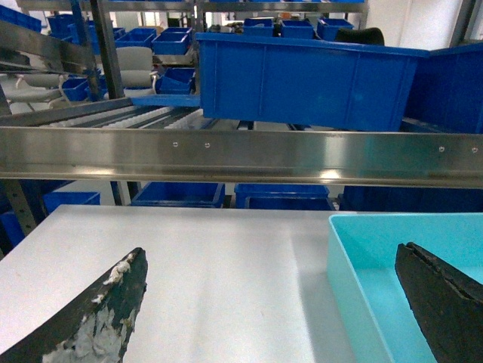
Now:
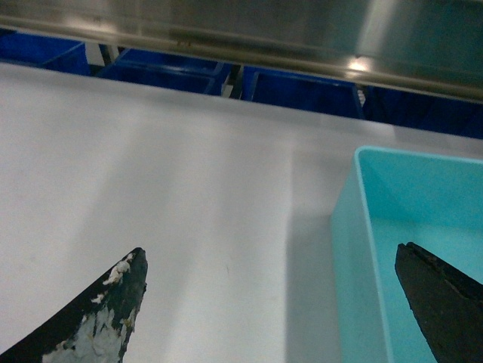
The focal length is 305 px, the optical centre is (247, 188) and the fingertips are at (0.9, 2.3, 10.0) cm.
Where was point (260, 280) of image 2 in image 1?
[286, 317]
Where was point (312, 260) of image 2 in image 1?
[320, 301]
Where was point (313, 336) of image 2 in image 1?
[333, 349]
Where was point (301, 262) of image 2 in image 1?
[313, 303]
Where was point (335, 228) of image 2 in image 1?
[331, 278]
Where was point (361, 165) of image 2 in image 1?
[336, 227]
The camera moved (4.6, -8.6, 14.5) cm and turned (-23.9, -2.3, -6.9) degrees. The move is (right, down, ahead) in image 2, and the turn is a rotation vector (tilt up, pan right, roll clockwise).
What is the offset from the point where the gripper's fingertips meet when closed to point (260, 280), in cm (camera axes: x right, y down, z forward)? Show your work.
In image 1: (286, 317)
Lens distortion: small
Corrected for the turn = (286, 317) rotated by (23.9, 2.3, 6.9) degrees = (288, 187)
Parallax in y = 187 - 280 = -93 px
Pixels from centre = 187 - 188 = -1 px
Depth = (focal length * move down - pixels from centre * move ahead) / parallax = (305 * (-8.6) - (-1) * 14.5) / (-93) = (-2623 - (-14.5)) / (-93) = -2608.5 / (-93) = 28.0 cm
Right of the camera = (x - centre x) * depth / focal length = (260 - 247) * 28.0 / 305 = 1.2 cm
Down from the camera = (y - centre y) * depth / focal length = (280 - 188) * 28.0 / 305 = 8.4 cm
From the fingertips = (right, down, depth) - fingertips = (1.2, 8.4, 28.0) - (0.9, 2.3, 10.0) = (0.3, 6.1, 18.0) cm
Would closing now pinch that exact spot? no
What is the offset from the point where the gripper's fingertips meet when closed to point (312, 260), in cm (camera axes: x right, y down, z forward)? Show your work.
In image 1: (320, 301)
Lens distortion: small
Corrected for the turn = (320, 301) rotated by (23.9, 2.3, 6.9) degrees = (322, 178)
Parallax in y = 178 - 260 = -82 px
Pixels from centre = 178 - 188 = -10 px
Depth = (focal length * move down - pixels from centre * move ahead) / parallax = (305 * (-8.6) - (-10) * 14.5) / (-82) = (-2623 - (-145)) / (-82) = -2478 / (-82) = 30.2 cm
Right of the camera = (x - centre x) * depth / focal length = (312 - 247) * 30.2 / 305 = 6.4 cm
Down from the camera = (y - centre y) * depth / focal length = (260 - 188) * 30.2 / 305 = 7.1 cm
From the fingertips = (right, down, depth) - fingertips = (6.4, 7.1, 30.2) - (0.9, 2.3, 10.0) = (5.5, 4.8, 20.2) cm
Would closing now pinch that exact spot? no
